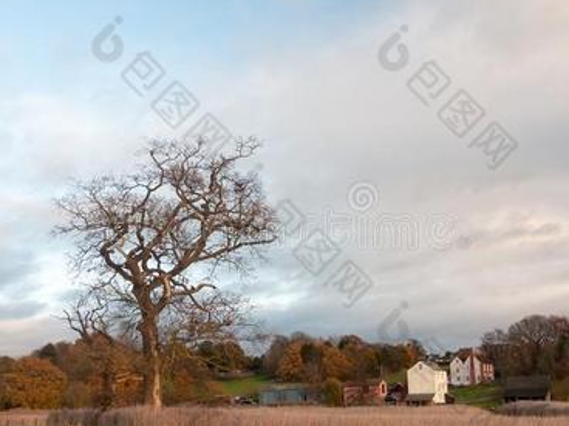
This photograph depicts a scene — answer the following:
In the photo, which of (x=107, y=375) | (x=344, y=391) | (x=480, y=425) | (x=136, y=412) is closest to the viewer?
(x=480, y=425)

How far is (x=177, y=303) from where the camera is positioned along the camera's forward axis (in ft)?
83.9

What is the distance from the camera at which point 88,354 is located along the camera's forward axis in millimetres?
26665

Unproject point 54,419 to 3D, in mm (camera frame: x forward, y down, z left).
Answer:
(36921, 10950, 12158)

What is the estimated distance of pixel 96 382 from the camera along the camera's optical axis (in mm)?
37384

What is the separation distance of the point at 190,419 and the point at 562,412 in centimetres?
2301

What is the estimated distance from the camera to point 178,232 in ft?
83.7

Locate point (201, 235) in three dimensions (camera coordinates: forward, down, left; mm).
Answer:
(25633, 836, 3037)

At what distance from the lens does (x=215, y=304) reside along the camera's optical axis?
996 inches

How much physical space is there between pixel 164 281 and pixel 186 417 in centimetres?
666

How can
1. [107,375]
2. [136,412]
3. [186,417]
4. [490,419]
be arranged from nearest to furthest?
[490,419] → [186,417] → [136,412] → [107,375]

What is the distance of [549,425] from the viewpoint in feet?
45.5

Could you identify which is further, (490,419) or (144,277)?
(144,277)

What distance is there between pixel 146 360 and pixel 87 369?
10013mm

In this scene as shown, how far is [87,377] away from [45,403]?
37184 millimetres

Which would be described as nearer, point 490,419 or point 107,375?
point 490,419

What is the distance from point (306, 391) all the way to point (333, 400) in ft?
33.3

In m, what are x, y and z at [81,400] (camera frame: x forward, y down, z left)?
(55.21, 14.91, 16.10)

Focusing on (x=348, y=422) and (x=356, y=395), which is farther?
(x=356, y=395)

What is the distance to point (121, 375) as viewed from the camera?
92.2 feet

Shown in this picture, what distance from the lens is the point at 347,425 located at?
1412 cm

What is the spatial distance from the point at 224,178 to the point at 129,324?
256 inches

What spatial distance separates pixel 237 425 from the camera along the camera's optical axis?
16338mm
